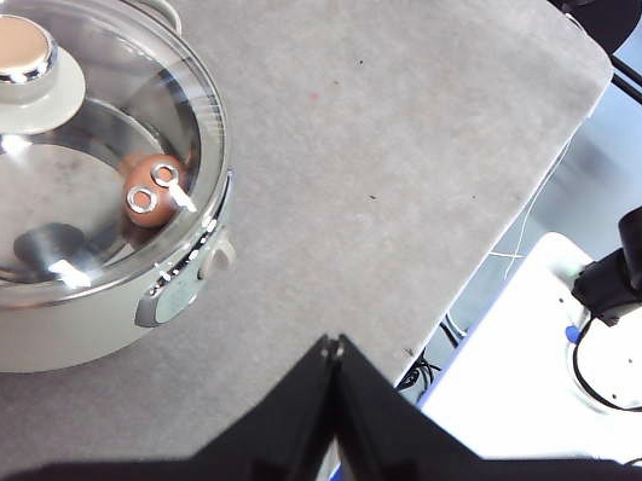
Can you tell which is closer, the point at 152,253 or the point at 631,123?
the point at 152,253

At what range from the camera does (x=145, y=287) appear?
1.068 feet

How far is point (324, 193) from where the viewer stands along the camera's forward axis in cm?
54.5

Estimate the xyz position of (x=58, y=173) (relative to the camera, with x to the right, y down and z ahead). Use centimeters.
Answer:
(-21.0, -5.4, 44.7)

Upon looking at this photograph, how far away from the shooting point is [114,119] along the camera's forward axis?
435mm

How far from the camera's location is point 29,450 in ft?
1.224

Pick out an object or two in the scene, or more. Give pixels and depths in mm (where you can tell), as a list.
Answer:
- brown egg (145, 174): 336 mm
- sage-green pot (46, 320): 302 mm
- glass lid (58, 157)

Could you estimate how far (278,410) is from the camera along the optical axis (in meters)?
0.093

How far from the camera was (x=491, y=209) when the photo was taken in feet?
1.968

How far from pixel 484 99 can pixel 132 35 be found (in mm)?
446

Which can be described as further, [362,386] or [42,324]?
[42,324]

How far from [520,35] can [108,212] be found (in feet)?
2.021

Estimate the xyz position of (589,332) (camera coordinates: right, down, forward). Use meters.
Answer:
(0.280, 0.097, 0.570)

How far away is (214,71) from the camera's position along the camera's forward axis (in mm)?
572

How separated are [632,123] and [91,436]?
7.847 ft

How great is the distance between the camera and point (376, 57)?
66.1 cm

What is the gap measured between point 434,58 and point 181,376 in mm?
496

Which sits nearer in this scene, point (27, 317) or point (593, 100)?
point (27, 317)
